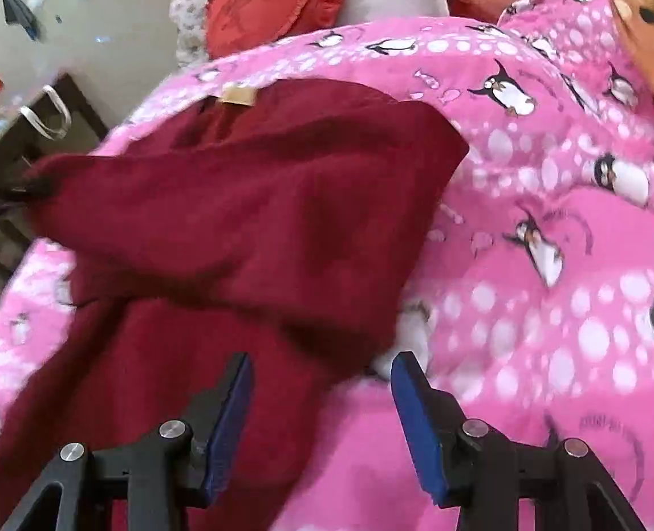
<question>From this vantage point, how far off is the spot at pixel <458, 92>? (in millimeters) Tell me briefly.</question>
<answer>Somewhere near 236 millimetres.</answer>
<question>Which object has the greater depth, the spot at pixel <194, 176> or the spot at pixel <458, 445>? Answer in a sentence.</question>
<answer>The spot at pixel <194, 176> is further away.</answer>
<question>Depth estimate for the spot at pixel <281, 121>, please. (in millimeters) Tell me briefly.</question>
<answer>Roughly 260 millimetres.</answer>
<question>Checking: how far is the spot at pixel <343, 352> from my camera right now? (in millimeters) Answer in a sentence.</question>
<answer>The spot at pixel <343, 352> sits about 171 millimetres away.</answer>
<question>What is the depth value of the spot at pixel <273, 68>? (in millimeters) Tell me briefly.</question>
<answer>344 millimetres from the camera.</answer>
